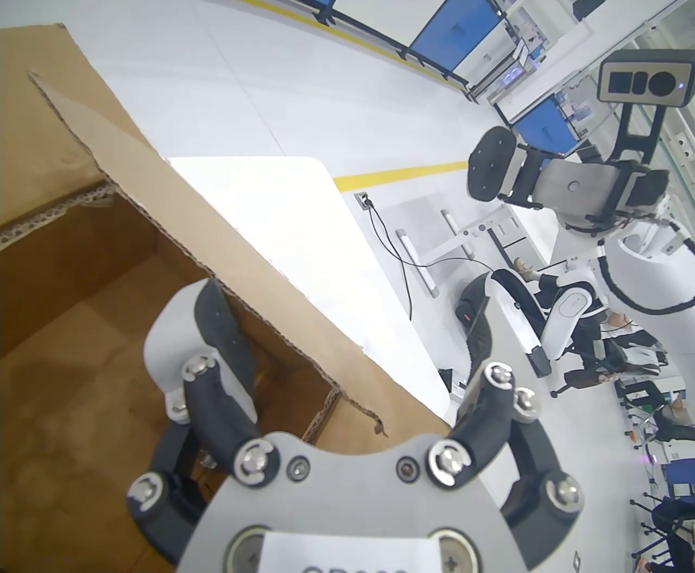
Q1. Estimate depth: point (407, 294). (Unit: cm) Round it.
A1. Roughly 152 centimetres from the viewpoint.

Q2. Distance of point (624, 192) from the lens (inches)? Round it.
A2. 7 inches.

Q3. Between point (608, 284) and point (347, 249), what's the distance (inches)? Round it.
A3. approx 15 inches

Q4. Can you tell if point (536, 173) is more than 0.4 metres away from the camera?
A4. Nope.

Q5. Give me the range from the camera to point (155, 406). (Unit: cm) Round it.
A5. It's 26 centimetres away.

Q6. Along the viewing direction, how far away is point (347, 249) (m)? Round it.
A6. Around 0.51 metres.

